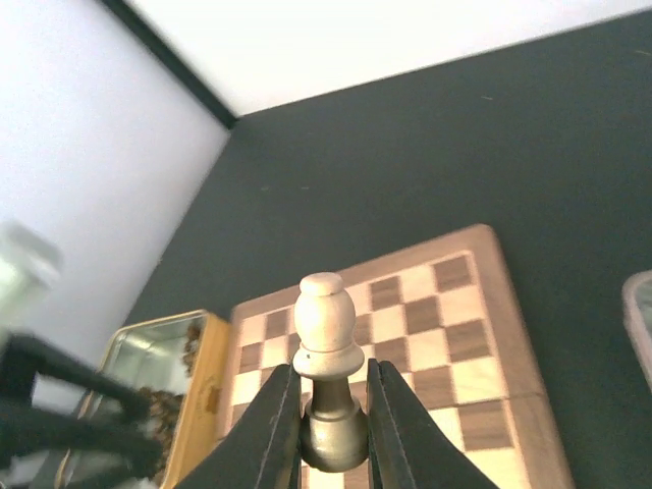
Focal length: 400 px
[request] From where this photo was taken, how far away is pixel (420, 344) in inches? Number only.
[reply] 12.3
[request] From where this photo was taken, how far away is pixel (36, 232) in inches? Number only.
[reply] 23.9
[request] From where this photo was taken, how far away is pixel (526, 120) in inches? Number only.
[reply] 15.8
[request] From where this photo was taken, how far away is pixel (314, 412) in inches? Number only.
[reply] 3.3
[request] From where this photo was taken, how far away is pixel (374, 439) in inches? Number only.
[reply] 3.1
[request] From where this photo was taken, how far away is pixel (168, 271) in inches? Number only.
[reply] 25.2
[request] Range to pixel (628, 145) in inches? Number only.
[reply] 12.9
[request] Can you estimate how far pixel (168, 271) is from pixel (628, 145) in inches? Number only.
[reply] 23.7
